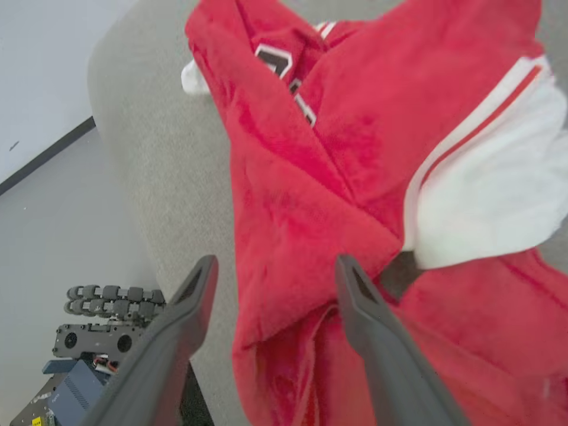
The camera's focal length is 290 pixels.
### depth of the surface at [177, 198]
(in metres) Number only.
0.246

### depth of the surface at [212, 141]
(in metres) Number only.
0.251

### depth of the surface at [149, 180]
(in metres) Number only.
0.264

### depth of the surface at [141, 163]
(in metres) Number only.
0.275

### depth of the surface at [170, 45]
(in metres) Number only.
0.309

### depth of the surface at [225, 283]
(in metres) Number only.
0.205

